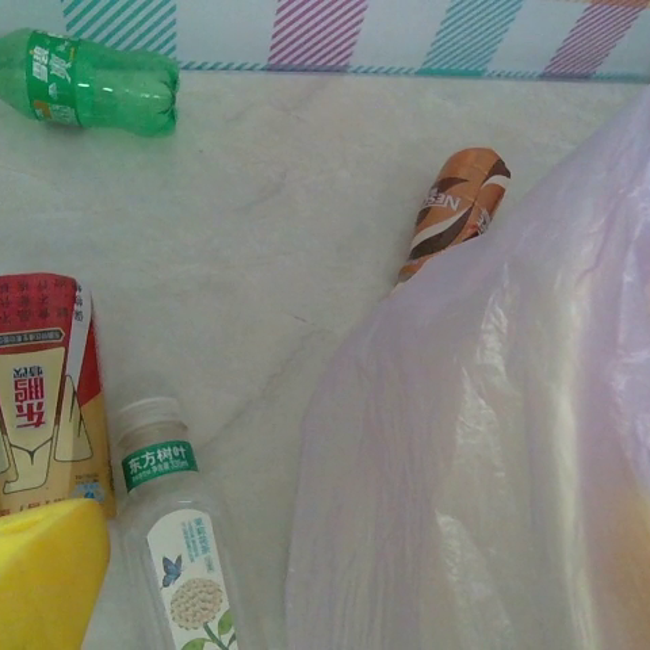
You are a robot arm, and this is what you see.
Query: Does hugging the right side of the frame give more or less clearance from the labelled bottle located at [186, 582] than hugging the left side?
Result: more
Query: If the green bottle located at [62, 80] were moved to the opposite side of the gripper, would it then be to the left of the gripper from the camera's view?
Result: no
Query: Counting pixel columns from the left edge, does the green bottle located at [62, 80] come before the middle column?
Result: yes
